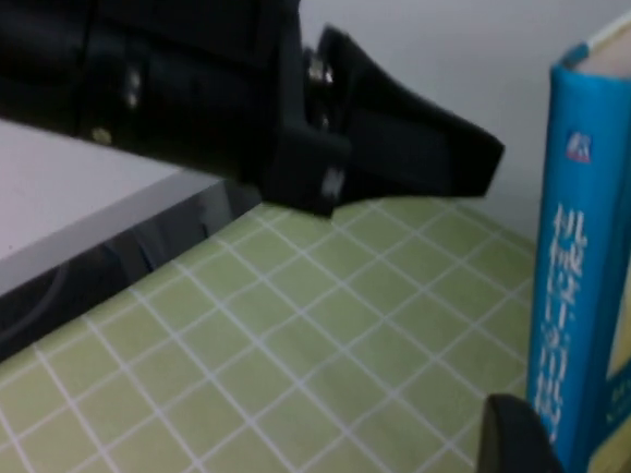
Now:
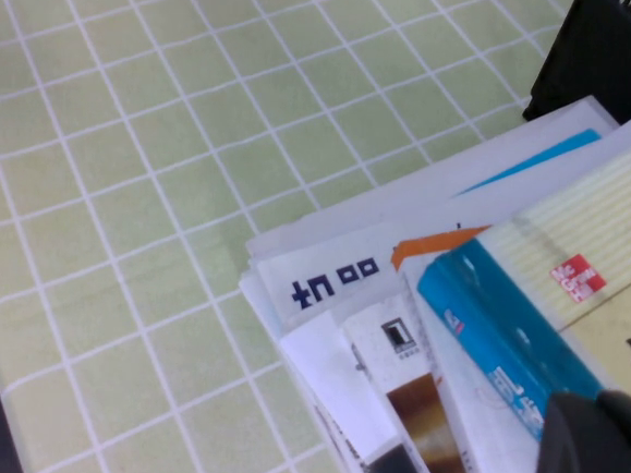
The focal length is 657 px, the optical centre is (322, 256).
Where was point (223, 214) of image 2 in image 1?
out of view
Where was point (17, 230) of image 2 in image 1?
out of view
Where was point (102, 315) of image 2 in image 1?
out of view
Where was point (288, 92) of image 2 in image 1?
out of view
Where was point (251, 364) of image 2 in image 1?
out of view
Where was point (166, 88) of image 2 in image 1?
out of view
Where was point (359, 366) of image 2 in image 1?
out of view
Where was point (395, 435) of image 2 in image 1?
out of view
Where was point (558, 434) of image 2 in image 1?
on the gripper
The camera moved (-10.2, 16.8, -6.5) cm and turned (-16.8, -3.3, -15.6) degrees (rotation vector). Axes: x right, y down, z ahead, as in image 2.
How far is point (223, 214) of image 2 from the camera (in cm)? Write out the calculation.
Match in image 1: out of view, so can't triangulate
Estimated depth ≈ 40.0 cm
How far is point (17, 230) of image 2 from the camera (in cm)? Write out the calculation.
Match in image 1: out of view, so can't triangulate
Estimated depth ≈ 39.0 cm
